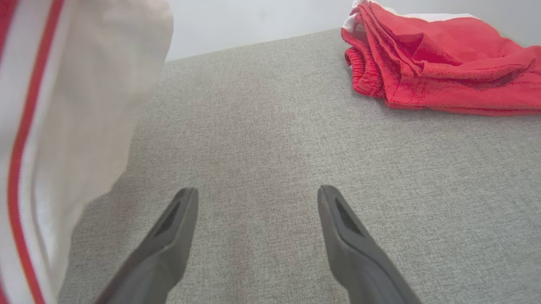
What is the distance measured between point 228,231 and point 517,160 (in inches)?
7.90

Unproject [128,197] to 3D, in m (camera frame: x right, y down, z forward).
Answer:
(-0.104, 0.033, 0.218)

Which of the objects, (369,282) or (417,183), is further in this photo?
(417,183)

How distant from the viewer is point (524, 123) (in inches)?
8.94

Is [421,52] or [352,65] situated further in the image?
[352,65]

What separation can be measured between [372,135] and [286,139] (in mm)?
66

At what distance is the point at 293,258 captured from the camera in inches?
6.63

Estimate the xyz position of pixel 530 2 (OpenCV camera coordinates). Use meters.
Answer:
(0.501, -0.288, 0.594)

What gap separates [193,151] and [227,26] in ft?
1.312

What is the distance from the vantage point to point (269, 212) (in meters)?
0.193

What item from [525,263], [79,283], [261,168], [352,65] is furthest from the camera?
[352,65]

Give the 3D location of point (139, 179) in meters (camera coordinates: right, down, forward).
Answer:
(-0.101, 0.021, 0.230)

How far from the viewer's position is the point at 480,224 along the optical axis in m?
0.170

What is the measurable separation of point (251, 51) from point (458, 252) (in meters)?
0.332

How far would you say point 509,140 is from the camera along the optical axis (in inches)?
8.52

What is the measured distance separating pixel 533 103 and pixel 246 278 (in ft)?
0.783

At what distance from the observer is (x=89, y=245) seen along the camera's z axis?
0.624 feet

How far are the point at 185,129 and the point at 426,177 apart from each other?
197mm

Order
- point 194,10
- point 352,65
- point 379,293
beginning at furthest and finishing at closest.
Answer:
point 194,10 > point 352,65 > point 379,293

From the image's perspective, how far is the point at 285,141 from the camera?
0.241 m

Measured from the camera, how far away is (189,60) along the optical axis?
0.414 metres

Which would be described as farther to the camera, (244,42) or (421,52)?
(244,42)

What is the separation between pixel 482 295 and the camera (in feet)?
0.467
